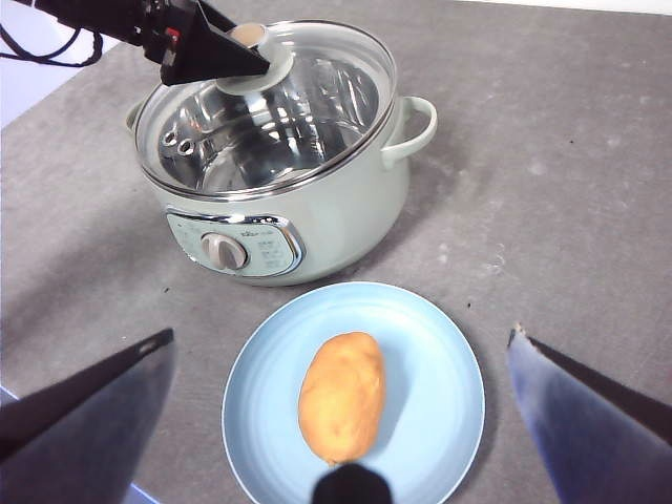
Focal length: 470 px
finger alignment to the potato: left by 0.1 centimetres; down by 14.1 centimetres
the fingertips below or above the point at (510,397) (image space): above
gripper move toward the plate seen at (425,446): right by 6.0 centimetres; down by 18.9 centimetres; forward by 15.8 centimetres
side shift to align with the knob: left by 9.7 centimetres
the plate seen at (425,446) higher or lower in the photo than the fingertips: lower
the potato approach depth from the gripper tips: 15.1 centimetres
